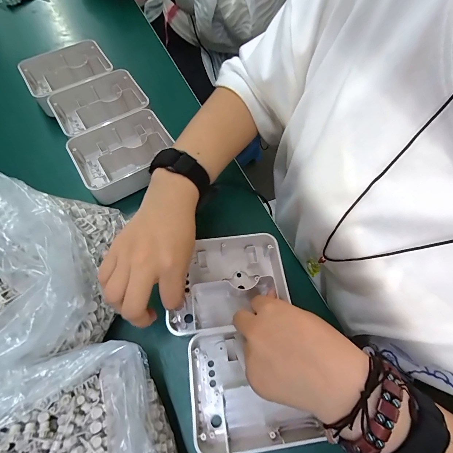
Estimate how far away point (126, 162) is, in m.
0.35
